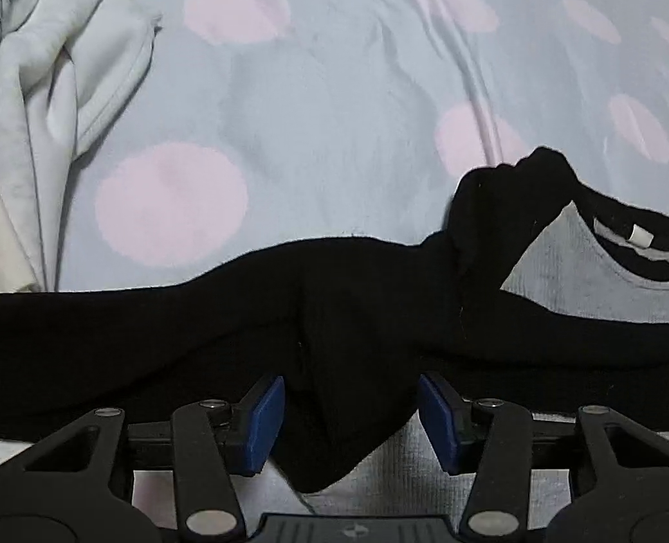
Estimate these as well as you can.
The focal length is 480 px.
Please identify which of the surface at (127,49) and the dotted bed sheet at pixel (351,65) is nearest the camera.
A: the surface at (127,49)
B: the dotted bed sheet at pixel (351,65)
A

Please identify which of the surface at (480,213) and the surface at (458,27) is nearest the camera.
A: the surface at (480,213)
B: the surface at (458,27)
A

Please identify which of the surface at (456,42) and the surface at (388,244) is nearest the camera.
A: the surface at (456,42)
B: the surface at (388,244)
B

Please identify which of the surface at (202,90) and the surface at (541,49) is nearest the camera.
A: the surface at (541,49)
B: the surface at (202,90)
B

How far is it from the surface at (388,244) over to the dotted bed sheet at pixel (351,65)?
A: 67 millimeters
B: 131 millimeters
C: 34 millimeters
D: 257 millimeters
B

